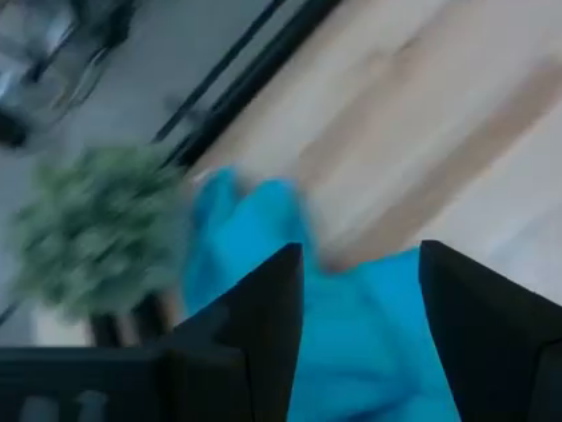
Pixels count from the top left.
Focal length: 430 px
How far does the arm still need to advance before the fingertips are even with the blue cloth at (370, 377)?
approx. 10.6 cm

How far should the hand move laterally to line up with the blue cloth at (370, 377)?
2.0 cm to the right

Along the gripper frame's vertical axis, how far is the blue cloth at (370, 377) from where the gripper points?
13.9 cm down

